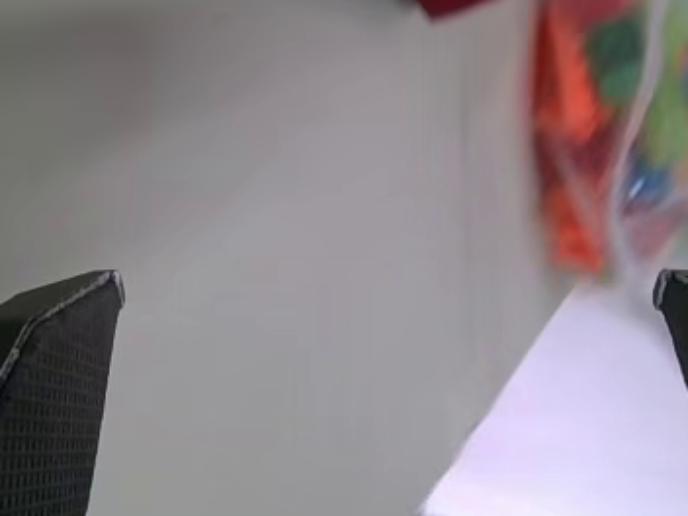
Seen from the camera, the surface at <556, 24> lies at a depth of 39 centimetres.
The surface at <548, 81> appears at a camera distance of 40 centimetres.
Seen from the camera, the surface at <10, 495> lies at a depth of 6 centimetres.
